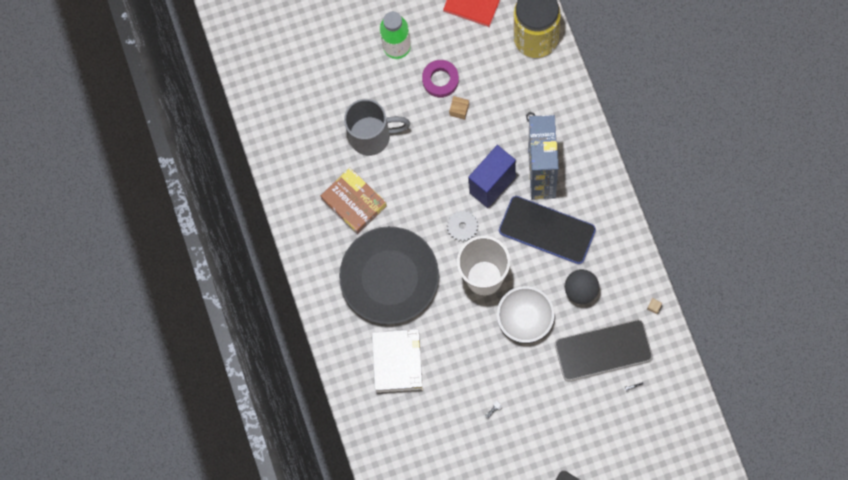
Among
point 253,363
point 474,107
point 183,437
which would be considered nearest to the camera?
point 253,363

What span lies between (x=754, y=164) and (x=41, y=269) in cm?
146.6

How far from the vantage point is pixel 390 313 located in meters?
2.836

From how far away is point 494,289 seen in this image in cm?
280.6

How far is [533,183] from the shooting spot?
2.791 meters

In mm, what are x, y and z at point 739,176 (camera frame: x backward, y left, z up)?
(-3569, -639, 129)

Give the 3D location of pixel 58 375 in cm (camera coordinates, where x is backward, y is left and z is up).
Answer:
(-353.3, 73.3, -27.2)

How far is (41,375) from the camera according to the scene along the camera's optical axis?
353.5 centimetres

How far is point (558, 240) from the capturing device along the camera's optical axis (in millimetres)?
2857

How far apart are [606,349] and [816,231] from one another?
898 mm

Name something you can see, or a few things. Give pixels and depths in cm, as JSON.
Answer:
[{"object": "box", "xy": [542, 157], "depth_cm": 272.3}, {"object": "block", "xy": [459, 108], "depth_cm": 290.1}]

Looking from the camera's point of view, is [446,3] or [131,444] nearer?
[446,3]

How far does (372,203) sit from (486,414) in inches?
15.36

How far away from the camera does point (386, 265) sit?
9.400ft

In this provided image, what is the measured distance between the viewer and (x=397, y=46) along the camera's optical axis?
9.508 ft

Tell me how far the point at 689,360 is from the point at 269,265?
106.9 centimetres

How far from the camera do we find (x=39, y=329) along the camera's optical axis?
3.559 m
